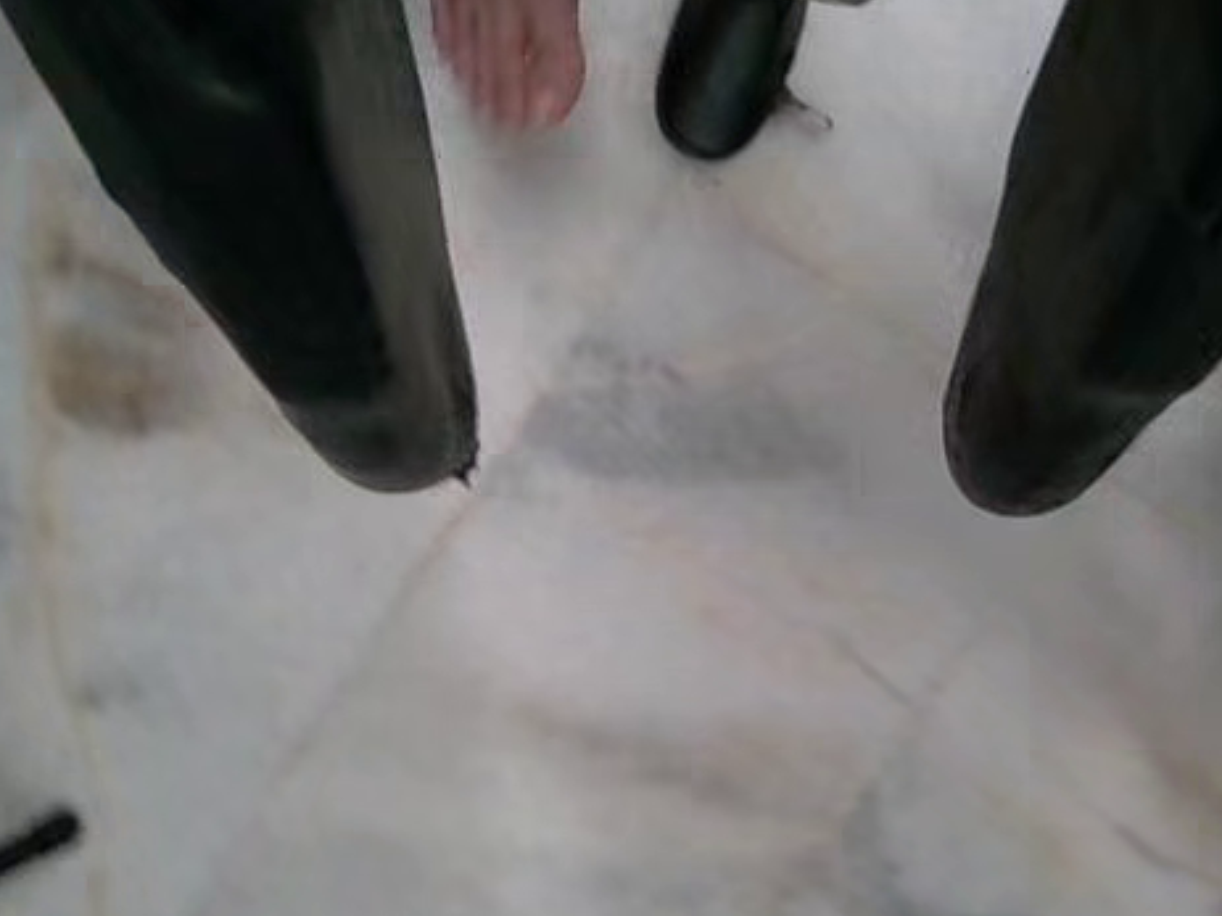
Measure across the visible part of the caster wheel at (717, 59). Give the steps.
True span ≈ 7.0 cm
Edges: (667, 44), (786, 81)
Span in pixels = √((786 - 667)² + (81 - 44)²) = 125 px
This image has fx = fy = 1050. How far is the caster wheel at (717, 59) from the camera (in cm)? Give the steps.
Distance from the camera = focal length × true span / span in pixels = 1050 × 7.0 / 125 = 58.8 cm
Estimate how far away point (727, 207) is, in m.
0.623
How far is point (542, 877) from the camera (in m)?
0.668
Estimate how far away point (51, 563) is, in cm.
64.9
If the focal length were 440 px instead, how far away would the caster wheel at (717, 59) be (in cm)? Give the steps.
Distance from the camera = focal length × true span / span in pixels = 440 × 7.0 / 125 = 24.6 cm
